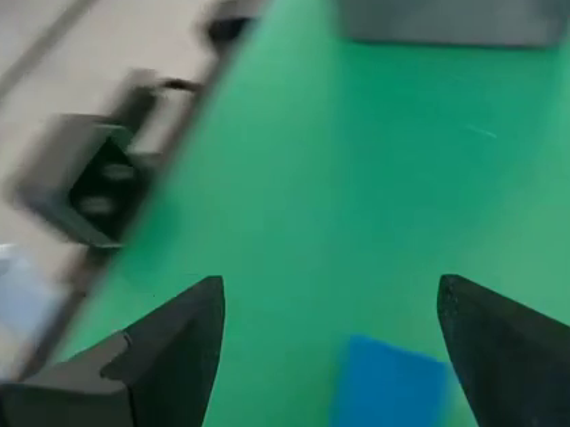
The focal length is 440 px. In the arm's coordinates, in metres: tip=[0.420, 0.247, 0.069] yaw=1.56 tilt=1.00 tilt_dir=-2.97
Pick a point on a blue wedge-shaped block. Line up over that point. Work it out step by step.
Blue wedge-shaped block: at (388, 397)
Spot straight below the gripper: (363, 366)
Gap right in the image ≈ 0.007 m
Gap up in the image ≈ -0.012 m
Image right, in the arm's axes = (cos(yaw), sin(yaw)) = (cos(1.56), sin(1.56)) = (0.011, 1.000)
Image up, in the arm's axes = (-sin(yaw), cos(yaw)) = (-1.000, 0.011)
Move = gap right × image right + gap up × image up = 0.007 × (0.011, 1.000) + (-0.012) × (-1.000, 0.011) = (0.012, 0.007) m
New position = tip + move = (0.420, 0.247) + (0.012, 0.007) = (0.432, 0.254) m
Distance to move = √(0.012² + 0.007²) = 0.014 m
Already lined up (within 0.02 m)? 0.014 < 0.02, so yes
